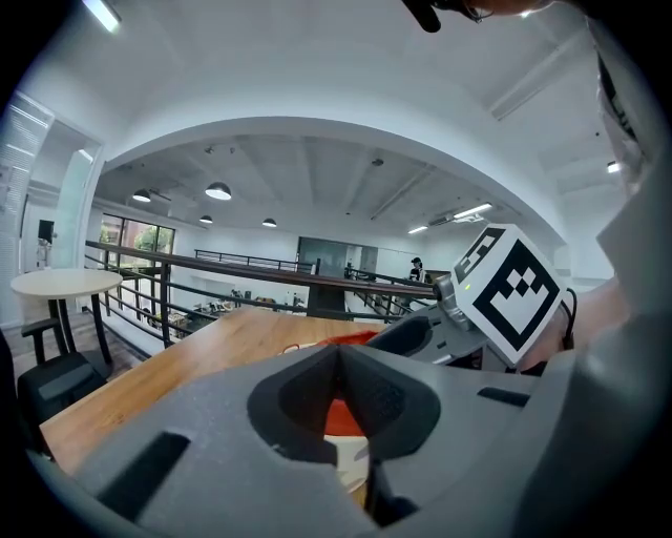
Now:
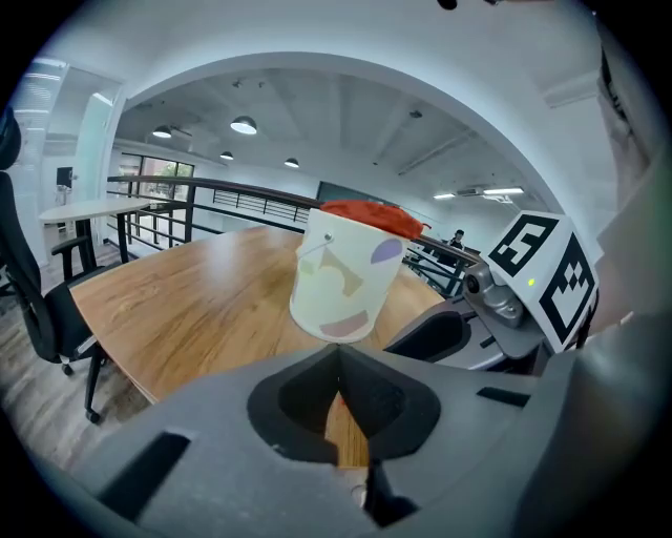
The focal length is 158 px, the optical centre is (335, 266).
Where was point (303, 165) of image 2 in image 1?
[281, 224]
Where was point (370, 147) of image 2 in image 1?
[340, 199]
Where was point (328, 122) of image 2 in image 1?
[298, 181]
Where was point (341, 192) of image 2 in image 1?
[321, 244]
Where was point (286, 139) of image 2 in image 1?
[261, 200]
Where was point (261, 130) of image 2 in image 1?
[237, 194]
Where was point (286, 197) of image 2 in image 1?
[259, 272]
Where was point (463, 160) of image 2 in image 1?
[428, 193]
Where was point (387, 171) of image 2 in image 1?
[361, 218]
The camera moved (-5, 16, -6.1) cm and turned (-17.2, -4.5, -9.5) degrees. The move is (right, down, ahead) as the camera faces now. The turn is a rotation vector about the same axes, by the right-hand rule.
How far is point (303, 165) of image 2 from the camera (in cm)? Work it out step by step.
Match in image 1: (281, 224)
Lens distortion: too large to triangulate
Depth by eye ≈ 573.9 cm
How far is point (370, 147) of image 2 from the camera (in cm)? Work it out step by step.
Match in image 1: (340, 199)
Lens distortion: too large to triangulate
Depth by eye ≈ 464.1 cm
